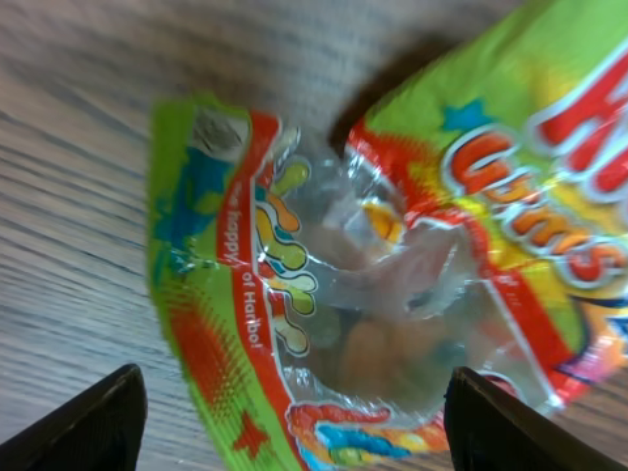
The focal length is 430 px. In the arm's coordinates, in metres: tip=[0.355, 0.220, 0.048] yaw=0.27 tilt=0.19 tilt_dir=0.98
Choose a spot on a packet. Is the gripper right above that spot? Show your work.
Packet: at (463, 247)
Spot straight below the gripper: (282, 341)
Offset right in the image ≈ 0.054 m
Offset up in the image ≈ 0.021 m
Image right, in the arm's axes = (cos(yaw), sin(yaw)) = (cos(0.27), sin(0.27)) = (0.964, 0.267)
Image up, in the arm's axes = (-sin(yaw), cos(yaw)) = (-0.267, 0.964)
Move = offset right × image right + offset up × image up = 0.054 × (0.964, 0.267) + 0.021 × (-0.267, 0.964) = (0.046, 0.035) m
Target = tip + move = (0.355, 0.220) + (0.046, 0.035) = (0.401, 0.255) m
Length of the move = √(0.046² + 0.035²) = 0.058 m
Lined up (within 0.02 m)? 0.058 ≥ 0.02, so no
